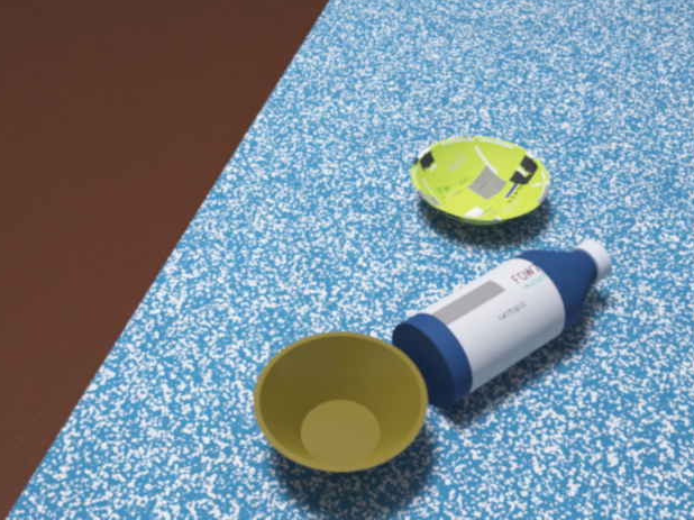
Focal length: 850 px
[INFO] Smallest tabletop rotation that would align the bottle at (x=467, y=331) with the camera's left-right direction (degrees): 37
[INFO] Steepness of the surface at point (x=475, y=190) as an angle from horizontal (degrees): 0
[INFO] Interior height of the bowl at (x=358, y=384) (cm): 3.5
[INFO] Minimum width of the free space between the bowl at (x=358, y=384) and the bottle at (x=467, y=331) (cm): 1.1
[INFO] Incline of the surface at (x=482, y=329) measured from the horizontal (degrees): 31
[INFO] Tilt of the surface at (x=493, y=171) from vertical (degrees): 48
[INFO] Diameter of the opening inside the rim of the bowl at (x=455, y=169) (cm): 10.4
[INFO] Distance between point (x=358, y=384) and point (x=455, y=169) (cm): 25.2
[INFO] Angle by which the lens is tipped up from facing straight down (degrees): 47
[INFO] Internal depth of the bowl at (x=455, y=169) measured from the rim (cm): 2.8
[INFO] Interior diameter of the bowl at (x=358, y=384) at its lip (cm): 9.6
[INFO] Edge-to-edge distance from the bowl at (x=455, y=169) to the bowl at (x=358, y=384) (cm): 15.3
